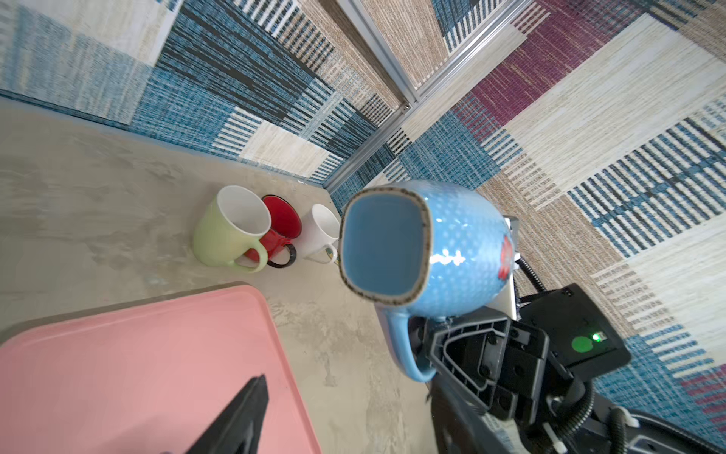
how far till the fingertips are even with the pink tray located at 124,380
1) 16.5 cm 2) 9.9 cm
2
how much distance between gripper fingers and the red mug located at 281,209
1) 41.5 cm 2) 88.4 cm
1
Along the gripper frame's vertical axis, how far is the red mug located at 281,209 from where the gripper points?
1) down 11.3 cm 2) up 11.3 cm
1
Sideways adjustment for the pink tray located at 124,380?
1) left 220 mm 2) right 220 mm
1
